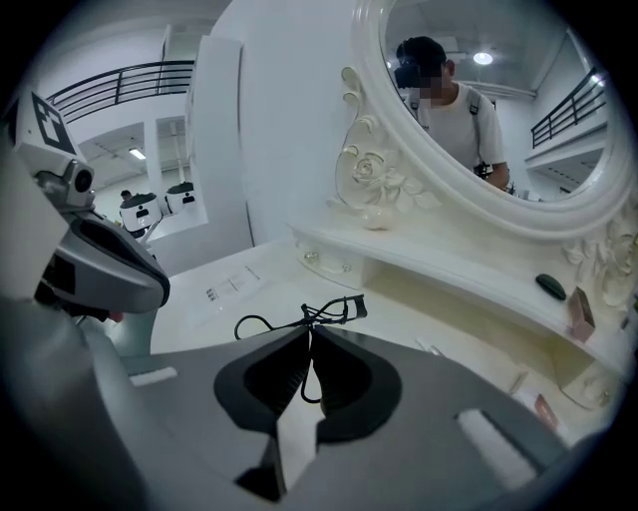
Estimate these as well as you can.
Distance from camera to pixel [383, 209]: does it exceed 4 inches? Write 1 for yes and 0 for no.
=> 1
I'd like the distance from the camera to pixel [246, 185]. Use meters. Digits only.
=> 0.783
